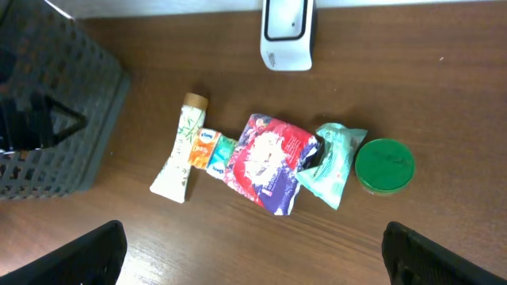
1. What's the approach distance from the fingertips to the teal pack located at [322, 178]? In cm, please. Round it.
25 cm
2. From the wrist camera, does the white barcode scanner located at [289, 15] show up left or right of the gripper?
right
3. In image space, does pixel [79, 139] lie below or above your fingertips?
above
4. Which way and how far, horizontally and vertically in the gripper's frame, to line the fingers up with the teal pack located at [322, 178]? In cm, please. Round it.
right by 10 cm; down by 13 cm
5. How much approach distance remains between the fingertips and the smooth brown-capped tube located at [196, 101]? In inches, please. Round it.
16 in
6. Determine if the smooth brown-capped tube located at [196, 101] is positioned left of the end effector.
yes
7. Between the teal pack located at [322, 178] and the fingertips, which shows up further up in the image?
the teal pack located at [322, 178]
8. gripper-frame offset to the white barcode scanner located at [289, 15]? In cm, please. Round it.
right by 6 cm; up by 9 cm; forward by 42 cm
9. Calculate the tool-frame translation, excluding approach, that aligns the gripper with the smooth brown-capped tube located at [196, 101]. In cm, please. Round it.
left by 11 cm; down by 7 cm
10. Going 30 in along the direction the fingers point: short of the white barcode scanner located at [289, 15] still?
no
